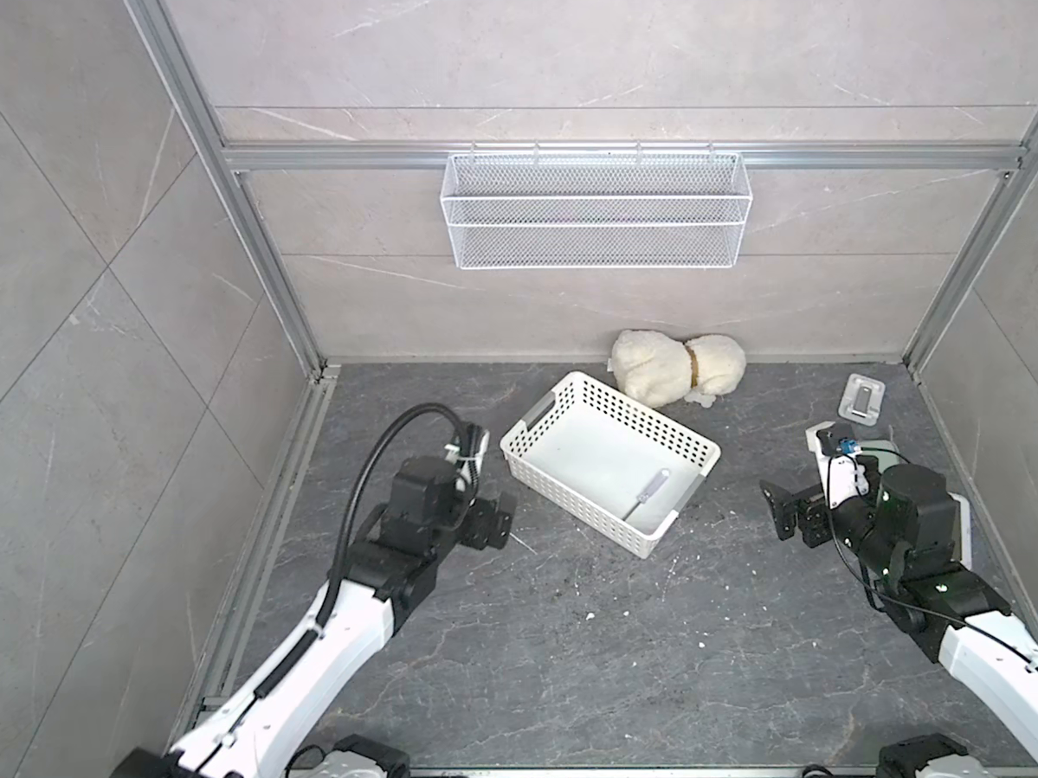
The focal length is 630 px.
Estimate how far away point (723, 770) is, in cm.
78.4
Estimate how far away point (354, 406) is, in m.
1.170
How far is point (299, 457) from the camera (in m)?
1.116
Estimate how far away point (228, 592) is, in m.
0.985
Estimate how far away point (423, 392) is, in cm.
118.7
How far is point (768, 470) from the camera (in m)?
1.072
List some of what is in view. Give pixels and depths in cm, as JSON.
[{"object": "cream plush toy", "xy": [656, 369], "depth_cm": 108.8}, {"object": "small clear plastic case", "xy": [863, 394], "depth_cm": 116.2}]
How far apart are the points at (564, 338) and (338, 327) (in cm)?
43.6
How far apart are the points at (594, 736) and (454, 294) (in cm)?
77.0
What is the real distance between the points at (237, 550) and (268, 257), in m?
0.488
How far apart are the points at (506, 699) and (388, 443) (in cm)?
44.1
